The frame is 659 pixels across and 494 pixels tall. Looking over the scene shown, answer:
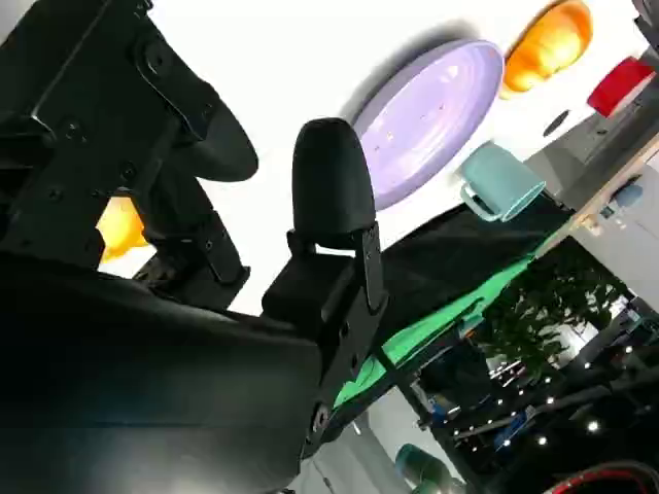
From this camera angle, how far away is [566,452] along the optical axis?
474.6cm

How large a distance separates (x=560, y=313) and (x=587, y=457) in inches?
75.74

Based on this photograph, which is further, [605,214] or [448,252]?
[605,214]

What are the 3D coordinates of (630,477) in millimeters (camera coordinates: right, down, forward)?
(3275, 2470, 4355)

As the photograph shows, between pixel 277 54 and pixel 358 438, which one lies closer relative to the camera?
pixel 277 54

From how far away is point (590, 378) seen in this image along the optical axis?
4.713 m

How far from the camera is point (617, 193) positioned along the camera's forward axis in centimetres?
195.0

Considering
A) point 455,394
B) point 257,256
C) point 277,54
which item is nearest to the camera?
point 277,54

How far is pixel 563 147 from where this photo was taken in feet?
6.221

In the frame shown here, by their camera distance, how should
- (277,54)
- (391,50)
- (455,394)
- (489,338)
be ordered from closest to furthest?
(277,54)
(391,50)
(455,394)
(489,338)

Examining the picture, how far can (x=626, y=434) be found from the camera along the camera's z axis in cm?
442.1

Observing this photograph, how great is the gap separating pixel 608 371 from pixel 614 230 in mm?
3184

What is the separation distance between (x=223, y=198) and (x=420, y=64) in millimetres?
176

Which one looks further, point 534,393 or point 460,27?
point 534,393

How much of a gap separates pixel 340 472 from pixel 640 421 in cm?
424.2

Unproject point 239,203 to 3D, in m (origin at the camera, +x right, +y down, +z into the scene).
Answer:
(-0.070, -0.037, 0.312)

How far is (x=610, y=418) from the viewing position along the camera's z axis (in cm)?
454.3

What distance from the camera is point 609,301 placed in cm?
388.2

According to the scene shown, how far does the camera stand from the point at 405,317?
0.940m

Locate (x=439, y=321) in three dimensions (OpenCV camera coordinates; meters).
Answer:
(0.289, 0.187, 1.064)

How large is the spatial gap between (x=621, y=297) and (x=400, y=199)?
14.335ft

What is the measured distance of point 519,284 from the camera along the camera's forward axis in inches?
166.97

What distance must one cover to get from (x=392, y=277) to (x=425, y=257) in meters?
0.103
